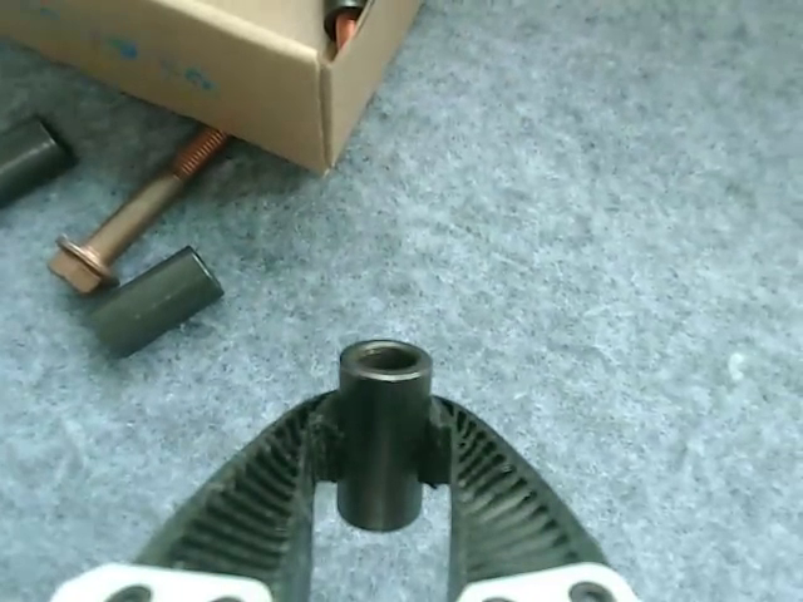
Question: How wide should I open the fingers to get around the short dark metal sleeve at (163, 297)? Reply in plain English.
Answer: The breadth of the short dark metal sleeve at (163, 297) is about 1.7 centimeters.

